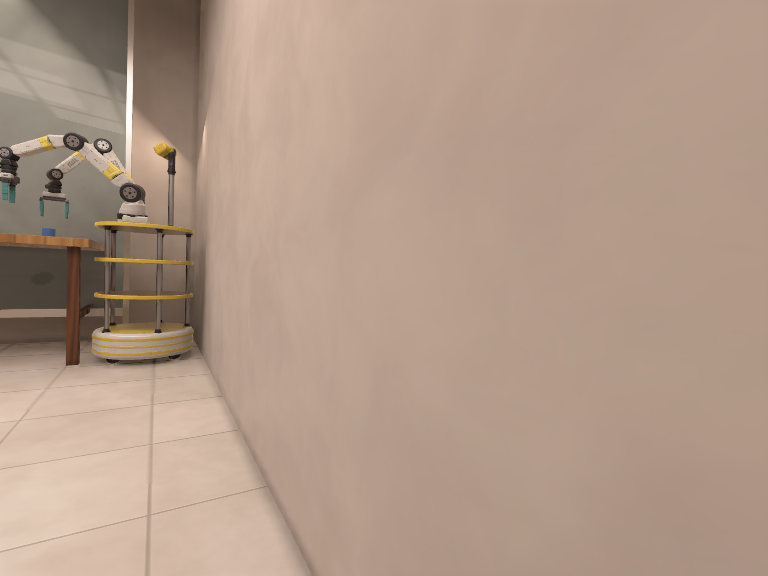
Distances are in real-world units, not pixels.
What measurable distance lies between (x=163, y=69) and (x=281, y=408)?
3529 mm

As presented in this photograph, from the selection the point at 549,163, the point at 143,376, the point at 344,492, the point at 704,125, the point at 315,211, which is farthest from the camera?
the point at 143,376

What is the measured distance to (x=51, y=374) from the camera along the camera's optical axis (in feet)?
7.018

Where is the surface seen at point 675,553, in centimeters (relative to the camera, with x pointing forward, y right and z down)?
(25.0, 19.2, 17.4)

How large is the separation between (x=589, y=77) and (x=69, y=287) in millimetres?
2897

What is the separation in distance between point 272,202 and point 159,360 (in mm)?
1980

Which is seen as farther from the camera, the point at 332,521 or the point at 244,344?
the point at 244,344

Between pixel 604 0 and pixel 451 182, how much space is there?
203 millimetres

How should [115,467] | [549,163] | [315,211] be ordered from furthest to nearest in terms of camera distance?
1. [115,467]
2. [315,211]
3. [549,163]

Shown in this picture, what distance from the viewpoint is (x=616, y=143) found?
28.7 cm

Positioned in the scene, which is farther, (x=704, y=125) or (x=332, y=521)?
(x=332, y=521)

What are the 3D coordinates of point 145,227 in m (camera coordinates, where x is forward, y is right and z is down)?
(2.395, -1.502, -0.381)

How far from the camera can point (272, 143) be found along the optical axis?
1155mm

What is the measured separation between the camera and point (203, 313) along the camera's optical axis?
272.1cm

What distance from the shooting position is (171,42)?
3281mm

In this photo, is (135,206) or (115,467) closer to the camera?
(115,467)

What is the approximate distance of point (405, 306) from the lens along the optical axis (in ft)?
1.722

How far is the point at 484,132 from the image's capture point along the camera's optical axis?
0.403 m

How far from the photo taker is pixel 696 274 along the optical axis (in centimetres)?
24.3

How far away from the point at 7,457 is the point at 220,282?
3.434 feet

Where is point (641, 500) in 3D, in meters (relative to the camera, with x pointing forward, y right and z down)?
(0.268, 0.181, 0.150)

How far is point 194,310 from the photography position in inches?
131.93

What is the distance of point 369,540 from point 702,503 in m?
0.499
